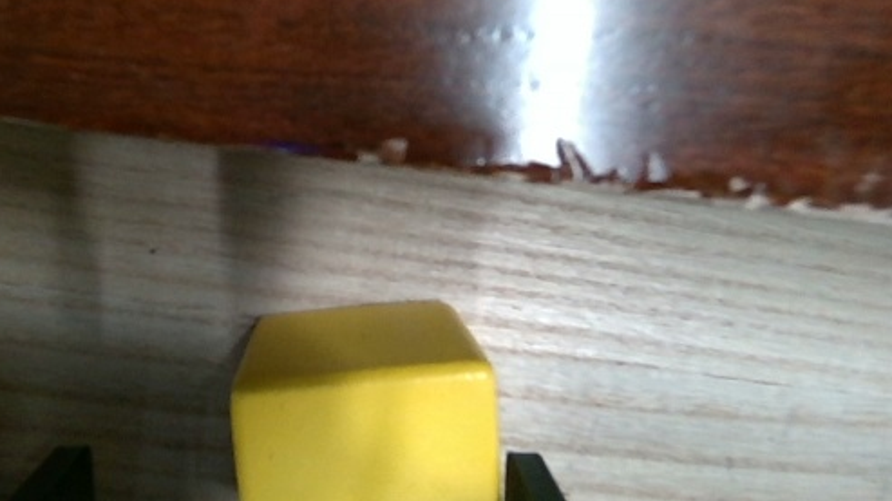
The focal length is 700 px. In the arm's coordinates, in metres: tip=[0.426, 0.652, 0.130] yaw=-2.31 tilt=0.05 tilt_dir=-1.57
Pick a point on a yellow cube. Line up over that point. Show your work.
Yellow cube: at (360, 406)
Spot straight below the gripper: (305, 469)
Gap right in the picture ~ 0.012 m
Gap up in the picture ~ 0.027 m
Picture right, in the arm's axes = (cos(yaw), sin(yaw)) = (cos(-2.31), sin(-2.31)) = (-0.674, -0.739)
Picture up, in the arm's axes = (-sin(yaw), cos(yaw)) = (0.739, -0.674)
Move = gap right * picture right + gap up * picture up = 0.012 * (-0.674, -0.739) + 0.027 * (0.739, -0.674) = (0.012, -0.027) m
Goal = tip + move = (0.426, 0.652) + (0.012, -0.027) = (0.438, 0.625) m
Length of the move = sqrt(0.012**2 + (-0.027)**2) = 0.030 m
Lined up to begin with (within 0.02 m)? 0.030 >= 0.02, so no
